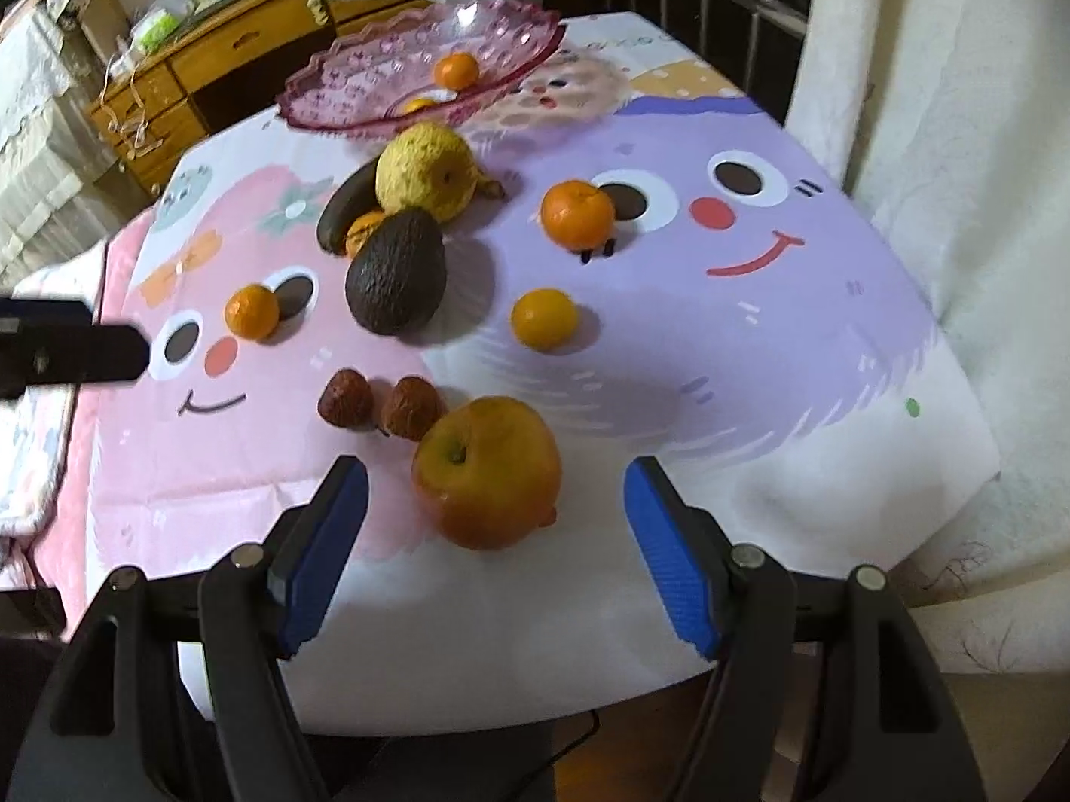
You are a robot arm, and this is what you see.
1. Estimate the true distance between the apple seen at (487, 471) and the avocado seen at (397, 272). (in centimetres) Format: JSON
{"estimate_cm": 12.1}
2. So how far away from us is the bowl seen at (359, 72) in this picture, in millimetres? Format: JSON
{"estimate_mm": 426}
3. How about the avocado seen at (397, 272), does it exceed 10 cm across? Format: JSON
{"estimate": false}
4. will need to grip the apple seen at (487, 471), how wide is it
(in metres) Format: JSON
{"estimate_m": 0.059}
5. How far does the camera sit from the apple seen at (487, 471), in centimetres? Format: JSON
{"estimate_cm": 17.0}
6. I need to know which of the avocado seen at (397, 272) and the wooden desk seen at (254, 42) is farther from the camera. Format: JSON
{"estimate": "wooden desk"}
